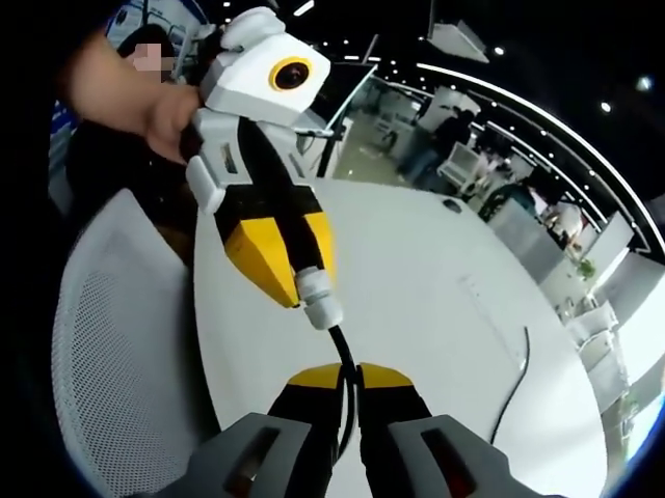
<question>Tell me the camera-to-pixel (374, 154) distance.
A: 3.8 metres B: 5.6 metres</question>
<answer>A: 3.8 metres</answer>
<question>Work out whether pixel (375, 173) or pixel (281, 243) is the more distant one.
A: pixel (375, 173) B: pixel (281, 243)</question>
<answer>A: pixel (375, 173)</answer>
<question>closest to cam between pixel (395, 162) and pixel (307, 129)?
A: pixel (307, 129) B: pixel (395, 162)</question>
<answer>A: pixel (307, 129)</answer>
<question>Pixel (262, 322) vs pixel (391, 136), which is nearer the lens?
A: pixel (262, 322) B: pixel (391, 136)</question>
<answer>A: pixel (262, 322)</answer>
